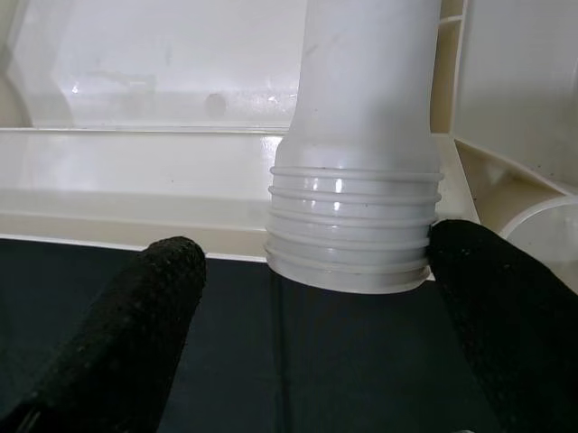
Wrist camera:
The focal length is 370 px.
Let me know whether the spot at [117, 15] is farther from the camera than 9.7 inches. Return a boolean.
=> false
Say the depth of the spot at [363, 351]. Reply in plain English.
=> The spot at [363, 351] appears at a camera distance of 211 millimeters.
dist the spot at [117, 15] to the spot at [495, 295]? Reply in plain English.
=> The real-world distance between the spot at [117, 15] and the spot at [495, 295] is approximately 204 millimeters.
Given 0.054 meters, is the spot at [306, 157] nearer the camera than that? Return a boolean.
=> false
